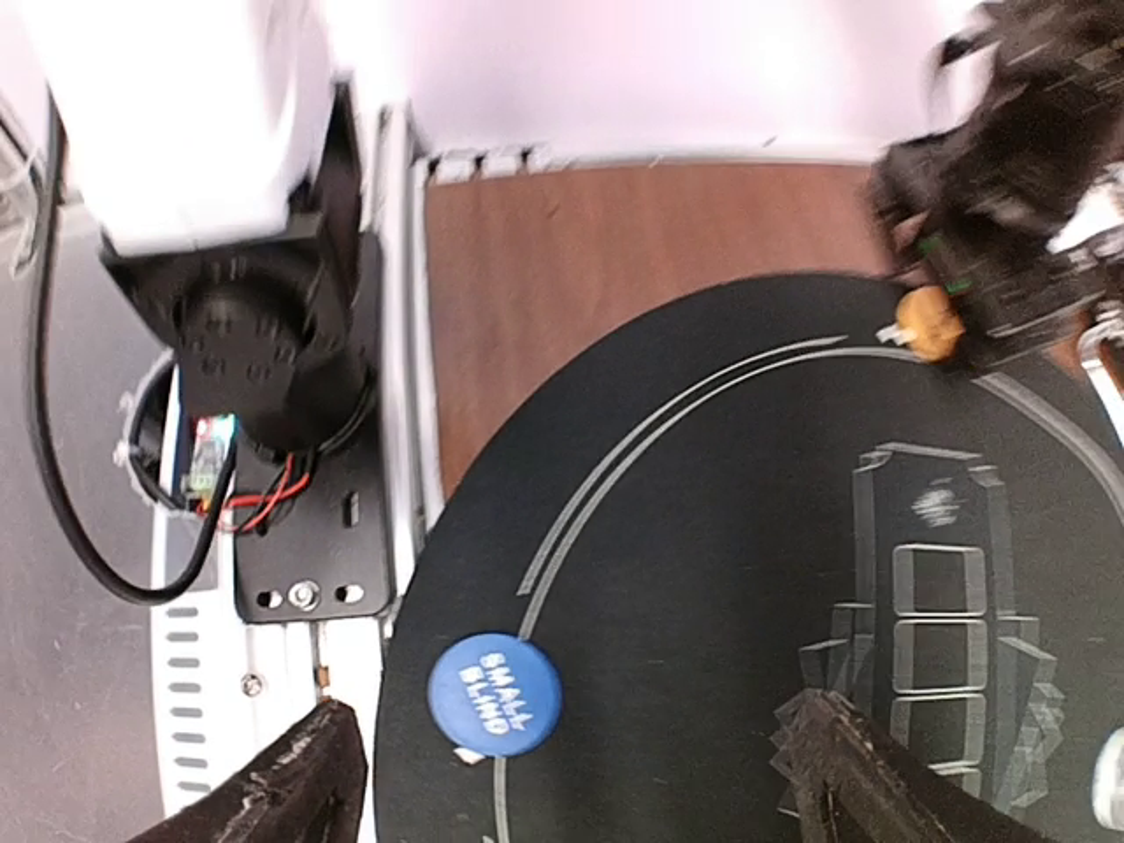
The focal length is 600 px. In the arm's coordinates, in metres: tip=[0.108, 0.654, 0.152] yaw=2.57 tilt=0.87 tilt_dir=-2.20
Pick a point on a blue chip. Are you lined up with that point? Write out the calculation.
Blue chip: pixel (494, 684)
Where the gripper would land if it went straight down: (557, 712)
Error right in the image ≈ -0.024 m
Error up in the image ≈ 0.011 m
Image right, in the arm's axes = (cos(yaw), sin(yaw)) = (cos(2.57), sin(2.57)) = (-0.841, 0.541)
Image up, in the arm's axes = (-sin(yaw), cos(yaw)) = (-0.541, -0.841)
Move = error right × image right + error up × image up = -0.024 × (-0.841, 0.541) + 0.011 × (-0.541, -0.841) = (0.014, -0.022) m
New position = tip + move = (0.108, 0.654) + (0.014, -0.022) = (0.122, 0.632) m
Length of the move = √(0.014² + (-0.022)²) = 0.026 m
Lined up (within 0.02 m)? 0.026 ≥ 0.02, so no
